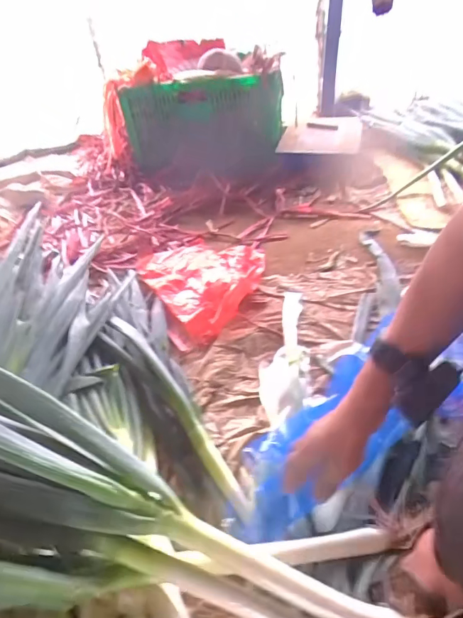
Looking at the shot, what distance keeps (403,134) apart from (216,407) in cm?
113.3

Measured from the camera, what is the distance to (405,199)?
1.20m

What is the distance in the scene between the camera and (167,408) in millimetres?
731

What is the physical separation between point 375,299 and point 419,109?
1.04m

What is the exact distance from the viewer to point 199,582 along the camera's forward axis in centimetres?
44.6

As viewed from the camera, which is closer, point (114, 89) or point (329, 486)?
point (329, 486)

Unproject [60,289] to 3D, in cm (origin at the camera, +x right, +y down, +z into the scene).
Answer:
(-34.8, -4.0, 84.1)

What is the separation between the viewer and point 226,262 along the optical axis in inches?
39.91

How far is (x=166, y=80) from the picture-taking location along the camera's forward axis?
1.35 meters

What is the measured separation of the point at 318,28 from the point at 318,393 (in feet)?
4.97

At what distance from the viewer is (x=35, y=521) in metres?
0.46

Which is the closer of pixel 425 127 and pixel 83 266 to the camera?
pixel 83 266

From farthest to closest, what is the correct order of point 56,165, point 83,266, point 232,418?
1. point 56,165
2. point 83,266
3. point 232,418

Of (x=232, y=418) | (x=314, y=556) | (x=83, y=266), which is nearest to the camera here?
(x=314, y=556)

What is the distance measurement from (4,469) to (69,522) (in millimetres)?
111

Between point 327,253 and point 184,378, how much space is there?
50.5 centimetres

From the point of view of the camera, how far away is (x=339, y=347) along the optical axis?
0.82 metres

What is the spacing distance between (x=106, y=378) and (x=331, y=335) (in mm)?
460

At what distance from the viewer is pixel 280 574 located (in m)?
0.45

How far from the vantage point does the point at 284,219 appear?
1.23m

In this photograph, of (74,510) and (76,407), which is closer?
(74,510)

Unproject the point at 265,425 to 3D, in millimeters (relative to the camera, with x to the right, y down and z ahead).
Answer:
(61, 207, 733)

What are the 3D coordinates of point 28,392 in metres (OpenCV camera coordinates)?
(-0.266, 0.109, 0.540)
